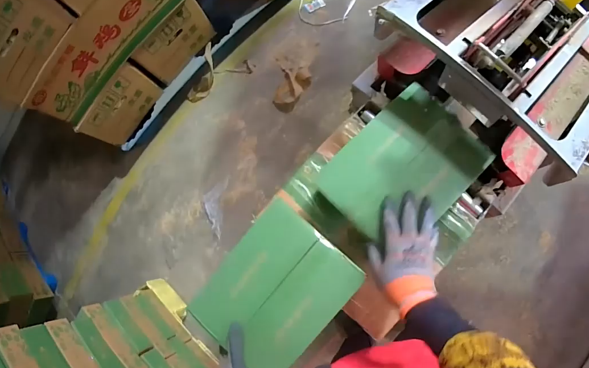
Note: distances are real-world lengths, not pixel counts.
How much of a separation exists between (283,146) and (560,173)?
1.076 meters

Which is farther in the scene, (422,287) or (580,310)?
(580,310)

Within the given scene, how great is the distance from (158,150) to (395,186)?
50.69 inches

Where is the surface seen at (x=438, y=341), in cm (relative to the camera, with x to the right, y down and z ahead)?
(17.8, 20.2, 39.0)

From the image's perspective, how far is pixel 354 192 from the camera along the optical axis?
55.0 cm

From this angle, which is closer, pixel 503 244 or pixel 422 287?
pixel 422 287

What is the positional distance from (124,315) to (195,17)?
108.4 cm

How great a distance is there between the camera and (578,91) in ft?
1.776

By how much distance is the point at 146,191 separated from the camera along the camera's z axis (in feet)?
4.952

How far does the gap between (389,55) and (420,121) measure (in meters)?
0.156

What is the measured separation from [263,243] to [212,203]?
0.933m

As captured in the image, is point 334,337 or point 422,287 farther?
point 334,337

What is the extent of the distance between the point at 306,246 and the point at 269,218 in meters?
0.079

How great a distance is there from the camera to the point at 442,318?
1.339ft

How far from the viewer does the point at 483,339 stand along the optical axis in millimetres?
344

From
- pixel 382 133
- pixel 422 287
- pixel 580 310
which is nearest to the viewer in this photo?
pixel 422 287

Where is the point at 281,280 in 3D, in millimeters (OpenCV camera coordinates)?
(-24, 149, 540)

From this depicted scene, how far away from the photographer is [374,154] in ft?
1.809

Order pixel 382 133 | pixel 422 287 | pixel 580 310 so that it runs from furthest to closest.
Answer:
pixel 580 310
pixel 382 133
pixel 422 287

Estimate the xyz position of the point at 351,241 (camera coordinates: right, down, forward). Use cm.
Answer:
(10.1, 10.3, 61.9)

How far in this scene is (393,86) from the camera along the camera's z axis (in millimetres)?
658

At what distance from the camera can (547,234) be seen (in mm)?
1181

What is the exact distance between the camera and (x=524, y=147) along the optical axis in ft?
1.752
